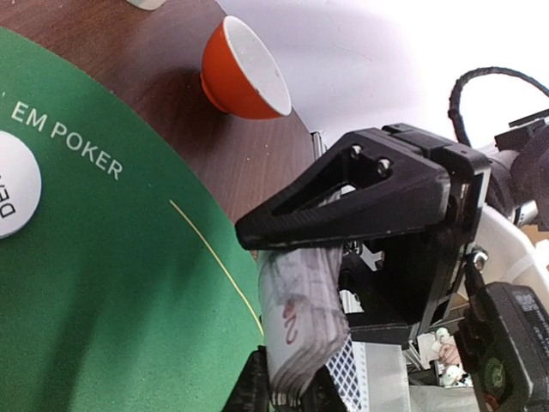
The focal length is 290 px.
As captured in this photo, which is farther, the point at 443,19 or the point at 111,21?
the point at 443,19

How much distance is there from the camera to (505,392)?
6.2 centimetres

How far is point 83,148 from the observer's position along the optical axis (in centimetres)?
12.4

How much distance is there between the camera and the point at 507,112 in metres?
0.55

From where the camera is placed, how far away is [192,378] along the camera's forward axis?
13.7 centimetres

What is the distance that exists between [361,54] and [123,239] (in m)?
0.53

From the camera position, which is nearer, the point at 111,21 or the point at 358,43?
the point at 111,21

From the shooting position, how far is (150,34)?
7.96 inches

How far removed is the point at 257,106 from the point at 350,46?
0.36m

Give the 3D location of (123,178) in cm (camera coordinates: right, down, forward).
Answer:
(-8.9, -2.0, 14.4)

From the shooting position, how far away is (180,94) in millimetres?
220

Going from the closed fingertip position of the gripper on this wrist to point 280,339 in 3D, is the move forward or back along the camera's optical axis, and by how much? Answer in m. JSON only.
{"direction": "back", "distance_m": 0.018}

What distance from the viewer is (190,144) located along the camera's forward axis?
213 millimetres

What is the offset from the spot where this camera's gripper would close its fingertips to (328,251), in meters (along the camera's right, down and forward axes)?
(0.016, -0.039, 0.011)

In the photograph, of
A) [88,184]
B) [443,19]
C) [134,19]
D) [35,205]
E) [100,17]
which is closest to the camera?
[35,205]

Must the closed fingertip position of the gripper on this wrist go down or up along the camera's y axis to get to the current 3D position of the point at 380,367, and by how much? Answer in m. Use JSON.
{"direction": "down", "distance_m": 0.229}

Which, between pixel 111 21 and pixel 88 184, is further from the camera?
pixel 111 21

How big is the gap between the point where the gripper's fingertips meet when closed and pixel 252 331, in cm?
11.3

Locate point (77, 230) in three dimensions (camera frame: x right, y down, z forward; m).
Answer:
(-0.095, 0.007, 0.110)

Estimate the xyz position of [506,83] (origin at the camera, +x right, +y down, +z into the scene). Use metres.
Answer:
(0.534, -0.312, 0.497)

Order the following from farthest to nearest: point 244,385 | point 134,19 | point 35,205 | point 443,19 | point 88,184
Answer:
1. point 443,19
2. point 134,19
3. point 88,184
4. point 35,205
5. point 244,385

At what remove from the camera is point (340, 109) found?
0.57 meters

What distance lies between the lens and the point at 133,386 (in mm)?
105

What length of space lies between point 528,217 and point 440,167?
0.371 ft

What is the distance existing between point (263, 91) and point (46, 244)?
0.26 meters

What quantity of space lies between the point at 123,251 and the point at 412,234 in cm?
14.1

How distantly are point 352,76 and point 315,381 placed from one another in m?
0.57
